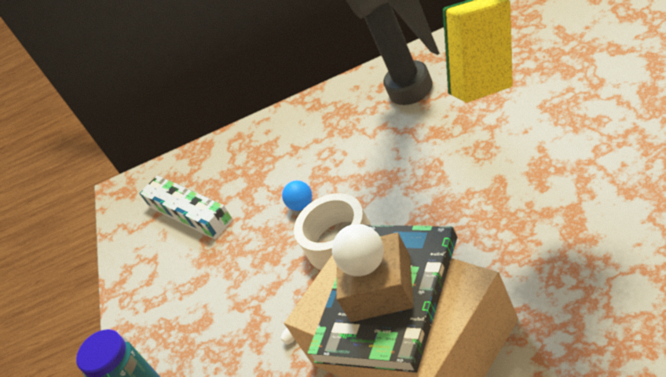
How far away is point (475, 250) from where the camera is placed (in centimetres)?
128.7

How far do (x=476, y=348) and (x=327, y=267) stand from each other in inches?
8.45

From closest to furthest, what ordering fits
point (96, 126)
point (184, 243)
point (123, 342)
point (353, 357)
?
point (353, 357)
point (123, 342)
point (184, 243)
point (96, 126)

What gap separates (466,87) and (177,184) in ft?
1.959

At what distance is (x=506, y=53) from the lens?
112.2 centimetres

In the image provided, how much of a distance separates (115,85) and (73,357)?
41.32 inches

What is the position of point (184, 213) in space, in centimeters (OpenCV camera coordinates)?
(-22.3, 3.7, 149.7)

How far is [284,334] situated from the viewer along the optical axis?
1.288 meters

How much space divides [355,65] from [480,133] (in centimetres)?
46.8

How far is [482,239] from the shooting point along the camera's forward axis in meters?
1.296

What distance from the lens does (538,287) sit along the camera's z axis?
1213mm

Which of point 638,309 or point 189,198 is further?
point 189,198

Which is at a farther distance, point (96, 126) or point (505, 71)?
point (96, 126)

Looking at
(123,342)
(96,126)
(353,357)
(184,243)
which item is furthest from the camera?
(96,126)

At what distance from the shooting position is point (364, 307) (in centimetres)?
111.1

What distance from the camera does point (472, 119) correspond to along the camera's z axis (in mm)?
1453

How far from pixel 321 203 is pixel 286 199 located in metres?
0.073

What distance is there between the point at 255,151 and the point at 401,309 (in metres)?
0.552

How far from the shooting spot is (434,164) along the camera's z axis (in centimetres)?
142.0

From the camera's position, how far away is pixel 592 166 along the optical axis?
4.298ft

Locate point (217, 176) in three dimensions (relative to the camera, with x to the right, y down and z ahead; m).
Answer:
(-0.183, -0.019, 1.582)

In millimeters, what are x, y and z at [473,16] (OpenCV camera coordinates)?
(153, -187, 1080)

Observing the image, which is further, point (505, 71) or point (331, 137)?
point (331, 137)
